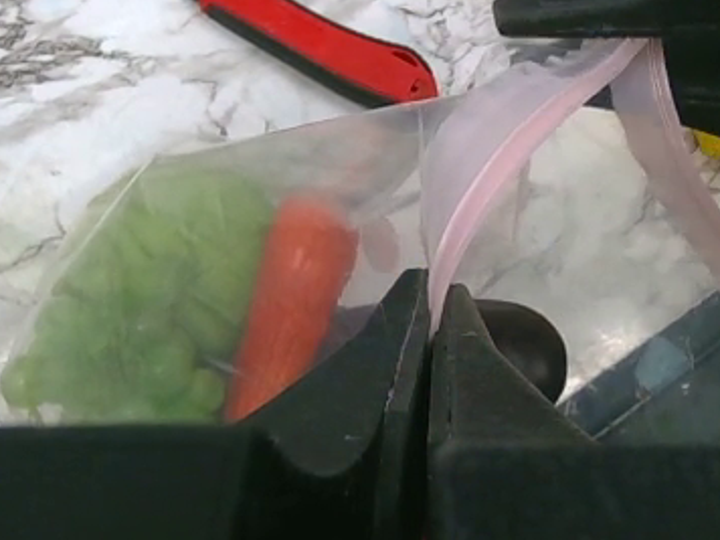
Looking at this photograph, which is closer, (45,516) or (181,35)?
(45,516)

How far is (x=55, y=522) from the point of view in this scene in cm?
3.3

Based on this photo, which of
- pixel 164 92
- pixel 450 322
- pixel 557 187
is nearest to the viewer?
pixel 450 322

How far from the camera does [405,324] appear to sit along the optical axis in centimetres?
11.5

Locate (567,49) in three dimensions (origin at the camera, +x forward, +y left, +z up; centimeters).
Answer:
(17.9, -4.9, 5.2)

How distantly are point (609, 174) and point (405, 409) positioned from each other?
1.367 feet

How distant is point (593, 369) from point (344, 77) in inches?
8.52

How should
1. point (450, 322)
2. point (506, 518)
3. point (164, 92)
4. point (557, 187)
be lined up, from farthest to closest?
point (557, 187)
point (164, 92)
point (450, 322)
point (506, 518)

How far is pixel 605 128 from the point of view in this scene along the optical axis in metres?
0.473

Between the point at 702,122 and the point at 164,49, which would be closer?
the point at 702,122

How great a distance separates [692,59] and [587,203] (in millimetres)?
307

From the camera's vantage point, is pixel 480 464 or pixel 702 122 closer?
pixel 480 464

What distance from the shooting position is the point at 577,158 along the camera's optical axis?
466mm

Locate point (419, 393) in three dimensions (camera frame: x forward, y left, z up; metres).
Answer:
(0.093, -0.007, -0.014)

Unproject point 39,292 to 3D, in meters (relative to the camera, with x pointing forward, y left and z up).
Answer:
(0.407, 0.154, -0.010)

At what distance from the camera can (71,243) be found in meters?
0.414

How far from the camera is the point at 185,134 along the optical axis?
0.432 meters

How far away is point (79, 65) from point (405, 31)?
0.179 metres

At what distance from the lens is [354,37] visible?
1.425ft

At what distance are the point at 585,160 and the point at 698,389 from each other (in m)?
0.153

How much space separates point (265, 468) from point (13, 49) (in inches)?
17.26

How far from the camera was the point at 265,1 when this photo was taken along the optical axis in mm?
431

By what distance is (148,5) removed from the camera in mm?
439
